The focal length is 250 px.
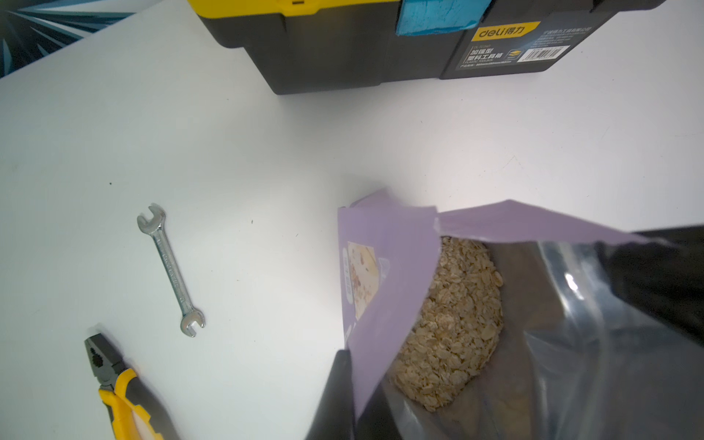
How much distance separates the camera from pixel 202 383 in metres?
0.283

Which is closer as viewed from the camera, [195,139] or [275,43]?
[275,43]

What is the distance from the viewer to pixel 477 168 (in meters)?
0.292

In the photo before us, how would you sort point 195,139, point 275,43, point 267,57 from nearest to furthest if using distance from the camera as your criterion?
point 275,43 → point 267,57 → point 195,139

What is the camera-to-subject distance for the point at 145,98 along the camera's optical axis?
0.305 metres

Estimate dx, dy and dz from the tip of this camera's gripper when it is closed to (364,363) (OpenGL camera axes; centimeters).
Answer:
(0.4, 0.6, 1.3)

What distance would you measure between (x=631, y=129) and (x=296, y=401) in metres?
0.492

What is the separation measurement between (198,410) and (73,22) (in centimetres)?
46.4

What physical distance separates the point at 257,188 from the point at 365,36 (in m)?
0.189

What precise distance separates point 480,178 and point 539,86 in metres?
0.128

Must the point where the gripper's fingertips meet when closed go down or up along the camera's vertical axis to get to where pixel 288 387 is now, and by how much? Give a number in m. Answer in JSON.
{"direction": "down", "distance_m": 0.129}

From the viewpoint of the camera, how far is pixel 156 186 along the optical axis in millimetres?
298

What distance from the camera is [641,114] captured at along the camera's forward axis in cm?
29.2

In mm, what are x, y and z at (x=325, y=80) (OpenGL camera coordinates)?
(-29, 144, -273)

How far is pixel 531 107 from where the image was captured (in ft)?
0.967

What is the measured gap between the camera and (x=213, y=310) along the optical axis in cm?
28.8

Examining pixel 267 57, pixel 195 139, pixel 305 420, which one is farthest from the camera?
pixel 195 139

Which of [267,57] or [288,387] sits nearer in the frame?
[267,57]

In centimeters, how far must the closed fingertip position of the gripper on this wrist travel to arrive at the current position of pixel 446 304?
18.1

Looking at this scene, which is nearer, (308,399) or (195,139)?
(308,399)

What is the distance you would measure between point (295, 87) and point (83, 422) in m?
0.436

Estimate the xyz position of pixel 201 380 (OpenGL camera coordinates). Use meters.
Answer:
(-0.173, -0.174, -0.283)

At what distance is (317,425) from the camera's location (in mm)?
61

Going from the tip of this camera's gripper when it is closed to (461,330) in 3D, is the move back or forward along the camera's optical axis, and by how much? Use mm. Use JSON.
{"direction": "forward", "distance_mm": 146}

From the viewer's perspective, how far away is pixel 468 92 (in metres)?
0.297

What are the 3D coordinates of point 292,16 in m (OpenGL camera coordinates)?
(-0.042, 0.133, -0.172)

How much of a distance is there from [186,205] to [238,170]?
7.3 cm
